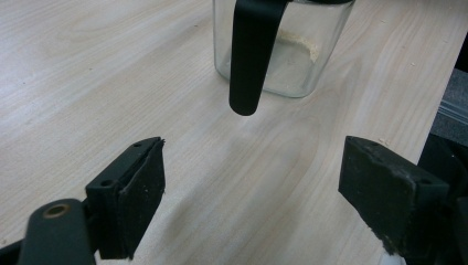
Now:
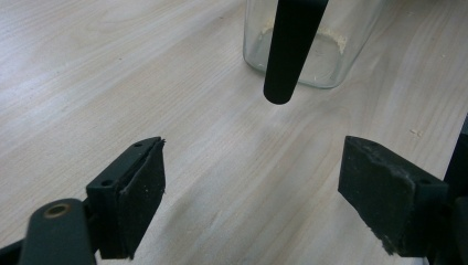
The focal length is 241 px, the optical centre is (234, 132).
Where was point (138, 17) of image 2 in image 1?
[111, 25]
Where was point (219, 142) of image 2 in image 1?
[186, 155]
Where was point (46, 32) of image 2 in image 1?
[14, 41]
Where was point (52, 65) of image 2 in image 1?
[18, 76]
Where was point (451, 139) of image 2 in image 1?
[418, 147]
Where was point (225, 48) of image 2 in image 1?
[198, 57]
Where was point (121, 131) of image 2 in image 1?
[87, 145]
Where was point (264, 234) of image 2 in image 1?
[228, 249]
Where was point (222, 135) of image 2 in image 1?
[190, 147]
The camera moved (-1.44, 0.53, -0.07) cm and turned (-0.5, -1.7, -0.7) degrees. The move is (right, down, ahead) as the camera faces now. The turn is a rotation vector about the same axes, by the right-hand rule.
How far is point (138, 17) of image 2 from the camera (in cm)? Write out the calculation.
Match in image 1: (111, 25)
Lens distortion: small
With the camera's turn undone = (111, 25) rotated by (0.5, 1.7, 0.7) degrees = (121, 23)
Parallax in x = 121 − 138 = -17 px
Pixels from centre = 121 − 234 = -113 px
Depth = (focal length × move right − pixels from centre × move ahead) ÷ parallax = (241 × (-1.44) − (-113) × (-0.07)) ÷ (-17) = (-347.04 − 7.91) ÷ (-17) = -354.95 ÷ (-17) = 20.9 cm
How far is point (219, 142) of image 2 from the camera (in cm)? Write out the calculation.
Match in image 1: (186, 155)
Lens distortion: small
With the camera's turn undone = (186, 155) rotated by (0.5, 1.7, 0.7) degrees = (193, 152)
Parallax in x = 193 − 219 = -26 px
Pixels from centre = 193 − 234 = -41 px
Depth = (focal length × move right − pixels from centre × move ahead) ÷ parallax = (241 × (-1.44) − (-41) × (-0.07)) ÷ (-26) = (-347.04 − 2.87) ÷ (-26) = -349.91 ÷ (-26) = 13.5 cm
